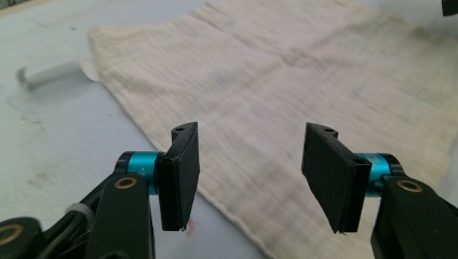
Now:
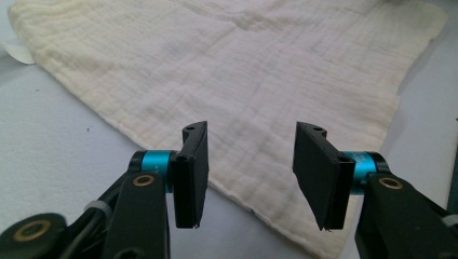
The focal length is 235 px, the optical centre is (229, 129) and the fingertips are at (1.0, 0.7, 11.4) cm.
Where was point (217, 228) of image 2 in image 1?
out of view
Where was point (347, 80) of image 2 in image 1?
[390, 133]
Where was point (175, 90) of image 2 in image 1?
[217, 121]
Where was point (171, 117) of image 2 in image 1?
[209, 148]
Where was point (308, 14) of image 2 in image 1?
[353, 56]
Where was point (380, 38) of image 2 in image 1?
[431, 86]
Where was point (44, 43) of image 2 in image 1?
[109, 65]
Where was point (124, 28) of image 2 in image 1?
[178, 56]
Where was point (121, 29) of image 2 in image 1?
[175, 56]
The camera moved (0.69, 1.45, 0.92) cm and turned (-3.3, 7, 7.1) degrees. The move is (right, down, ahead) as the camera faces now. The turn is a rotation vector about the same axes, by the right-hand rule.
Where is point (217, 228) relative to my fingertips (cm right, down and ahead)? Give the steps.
Same point in image 1: out of view, so can't triangulate
Depth ≈ 12.0 cm
Right of the camera = (x - centre x) · depth / focal length = (217 - 229) · 12.0 / 235 = -0.6 cm
Down from the camera = (y - centre y) · depth / focal length = (228 - 129) · 12.0 / 235 = 5.1 cm
From the fingertips = (right, down, depth) - fingertips = (-0.6, 5.1, 12.0) - (1.0, 0.7, 11.4) = (-1.6, 4.4, 0.6) cm
If I closed now, would that point be between the fingertips? no
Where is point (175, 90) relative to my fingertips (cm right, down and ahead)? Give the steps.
Same point in image 1: (217, 121)
Lens distortion: small
With the camera's turn undone = (217, 121) rotated by (3.3, -7, -7.1) degrees = (186, 111)
Parallax in y = 111 - 90 = 21 px
Pixels from centre = 111 - 129 = -18 px
Depth = (focal length · move down - pixels from centre · move ahead) / parallax = (235 · 1.45 - (-18) · 0.92) / 21 = (340.75 - (-16.56)) / 21 = 357.31 / 21 = 17.0 cm
Right of the camera = (x - centre x) · depth / focal length = (175 - 229) · 17.0 / 235 = -3.9 cm
Down from the camera = (y - centre y) · depth / focal length = (90 - 129) · 17.0 / 235 = -2.8 cm
From the fingertips = (right, down, depth) - fingertips = (-3.9, -2.8, 17.0) - (1.0, 0.7, 11.4) = (-4.9, -3.5, 5.6) cm
If I closed now, would that point be between the fingertips? no
